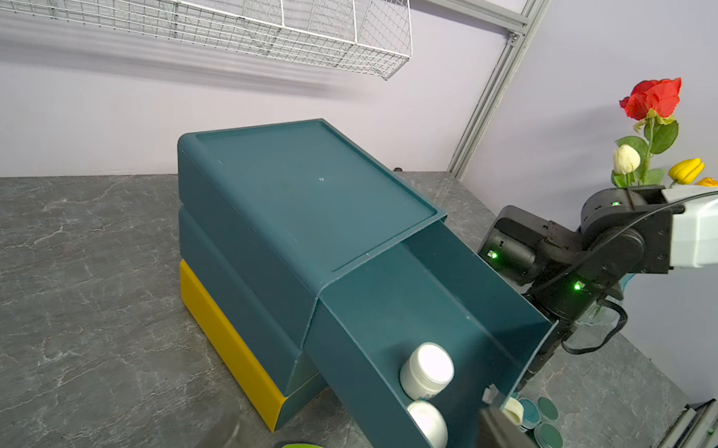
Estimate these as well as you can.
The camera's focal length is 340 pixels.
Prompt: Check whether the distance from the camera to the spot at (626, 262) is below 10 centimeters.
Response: No

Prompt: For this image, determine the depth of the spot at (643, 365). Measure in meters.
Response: 0.635 meters

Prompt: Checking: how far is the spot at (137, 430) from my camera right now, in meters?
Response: 0.327 meters

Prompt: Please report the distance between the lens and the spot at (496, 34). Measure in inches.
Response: 33.5 inches

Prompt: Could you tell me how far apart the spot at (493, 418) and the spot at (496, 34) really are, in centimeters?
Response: 95.3 centimeters

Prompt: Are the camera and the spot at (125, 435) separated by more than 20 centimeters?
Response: Yes

